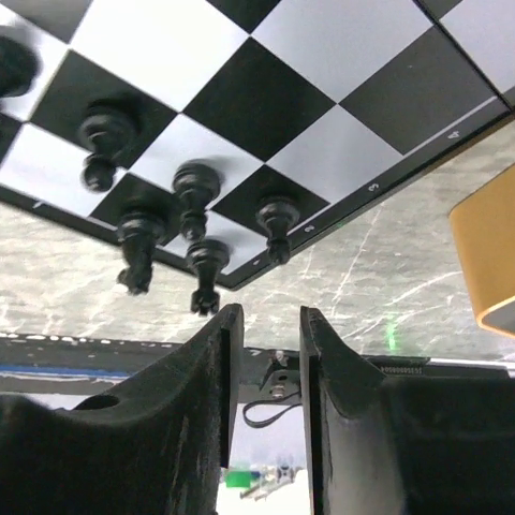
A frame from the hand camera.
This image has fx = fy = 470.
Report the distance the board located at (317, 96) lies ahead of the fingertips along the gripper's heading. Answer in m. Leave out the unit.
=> 0.035
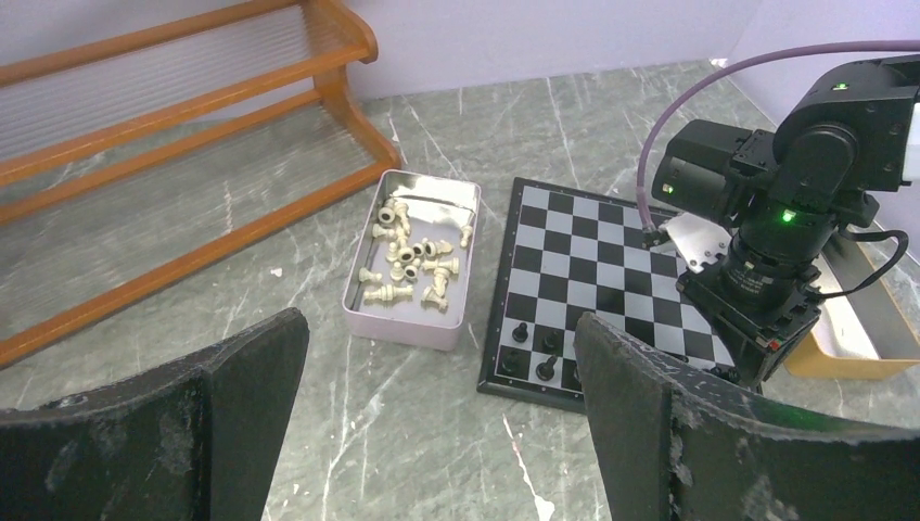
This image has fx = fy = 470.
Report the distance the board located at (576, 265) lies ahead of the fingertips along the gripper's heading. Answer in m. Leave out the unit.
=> 0.254
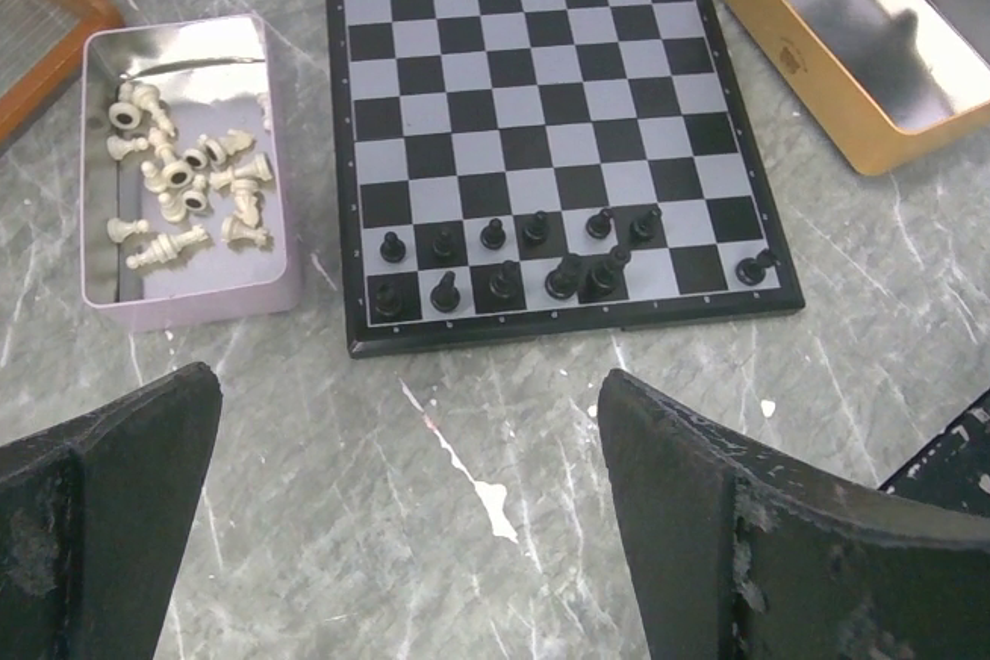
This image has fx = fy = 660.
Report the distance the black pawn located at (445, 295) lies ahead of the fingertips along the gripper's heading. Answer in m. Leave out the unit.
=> 0.165
